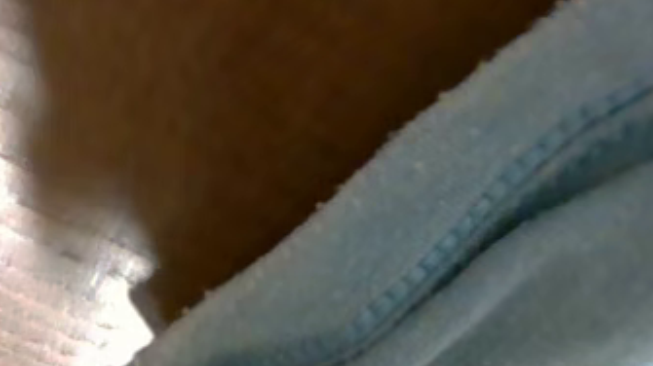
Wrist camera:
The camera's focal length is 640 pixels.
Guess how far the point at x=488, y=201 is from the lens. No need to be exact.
7 cm

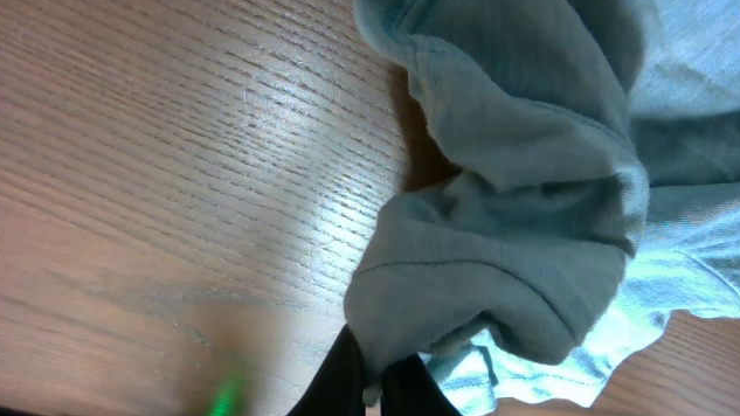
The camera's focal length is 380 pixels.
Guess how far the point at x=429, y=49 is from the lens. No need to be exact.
11 cm

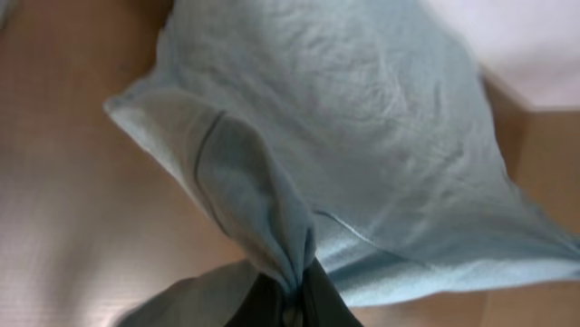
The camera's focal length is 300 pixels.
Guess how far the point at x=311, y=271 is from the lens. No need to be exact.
8 cm

